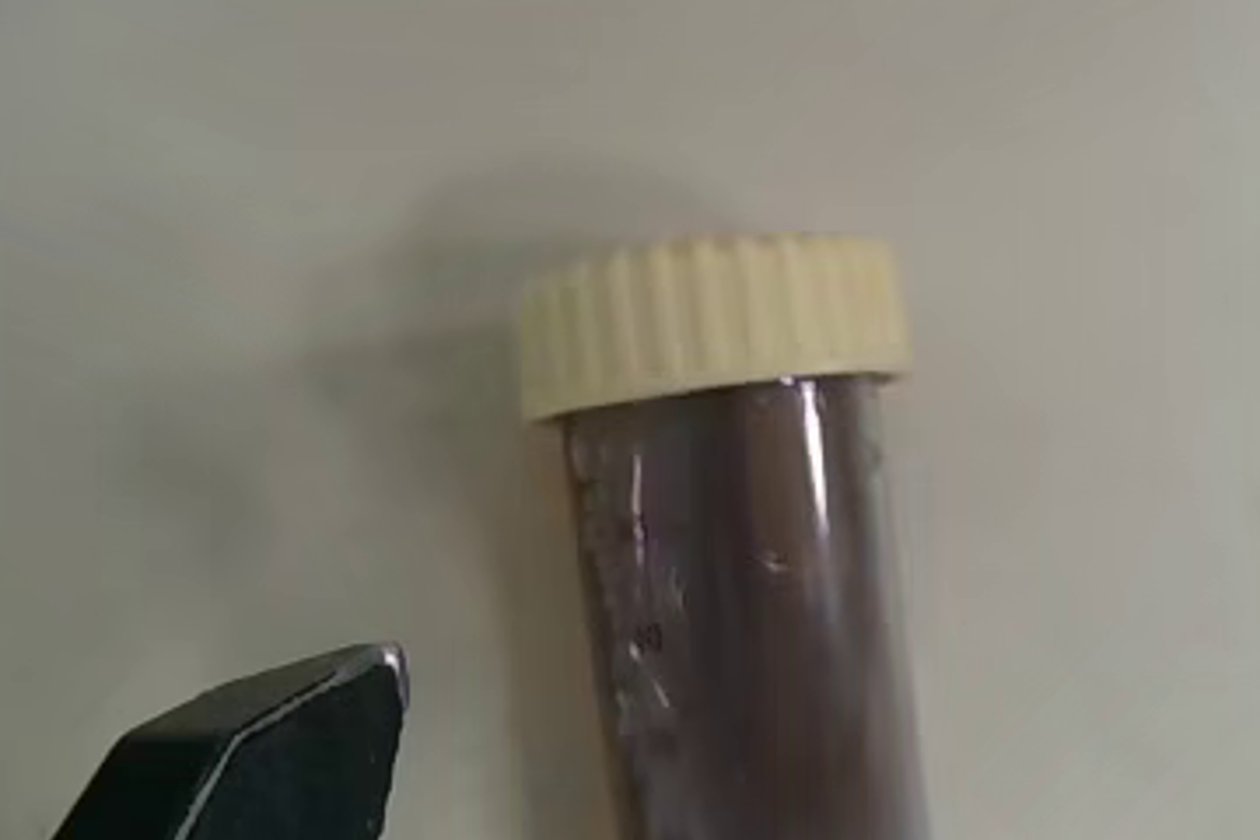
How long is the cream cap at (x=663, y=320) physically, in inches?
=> 1.3
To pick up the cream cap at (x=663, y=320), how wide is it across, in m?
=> 0.013
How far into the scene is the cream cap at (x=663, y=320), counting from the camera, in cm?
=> 11.3
